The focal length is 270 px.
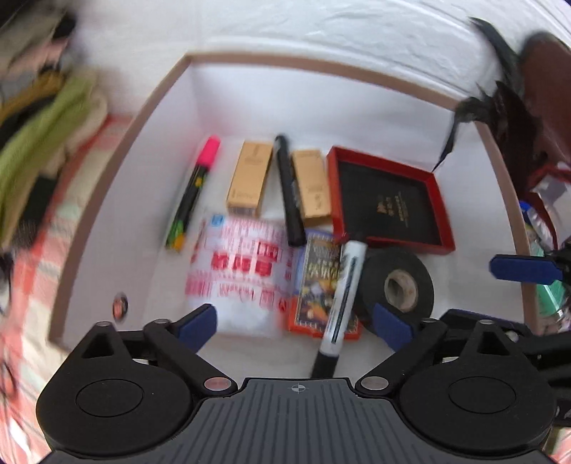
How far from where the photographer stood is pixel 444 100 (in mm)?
209

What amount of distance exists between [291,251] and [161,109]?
0.168m

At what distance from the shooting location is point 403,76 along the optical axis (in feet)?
0.737

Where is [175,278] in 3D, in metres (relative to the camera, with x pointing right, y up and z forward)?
(-0.110, -0.033, 0.224)

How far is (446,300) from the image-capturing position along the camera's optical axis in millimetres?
241

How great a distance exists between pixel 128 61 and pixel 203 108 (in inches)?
5.47

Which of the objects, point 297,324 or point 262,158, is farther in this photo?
point 262,158

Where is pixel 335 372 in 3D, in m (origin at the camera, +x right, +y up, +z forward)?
(0.033, -0.108, 0.203)

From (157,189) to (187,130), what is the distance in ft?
0.247

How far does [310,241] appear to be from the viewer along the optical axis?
0.766 ft

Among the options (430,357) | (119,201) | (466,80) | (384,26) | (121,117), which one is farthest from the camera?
(121,117)

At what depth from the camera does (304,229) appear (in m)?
0.235

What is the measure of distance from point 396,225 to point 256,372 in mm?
189

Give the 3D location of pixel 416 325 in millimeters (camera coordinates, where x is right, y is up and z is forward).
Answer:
(49, -34, 98)

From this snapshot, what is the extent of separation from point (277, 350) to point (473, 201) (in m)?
0.233

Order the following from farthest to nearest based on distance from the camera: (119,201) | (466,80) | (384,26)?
(466,80), (384,26), (119,201)

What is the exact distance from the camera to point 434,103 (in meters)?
0.215

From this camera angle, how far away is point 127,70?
241mm

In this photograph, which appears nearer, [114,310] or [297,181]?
[114,310]

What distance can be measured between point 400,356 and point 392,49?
0.265 meters

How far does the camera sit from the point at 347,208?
0.238m

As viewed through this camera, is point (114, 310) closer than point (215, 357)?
Yes

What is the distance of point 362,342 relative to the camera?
0.216 meters
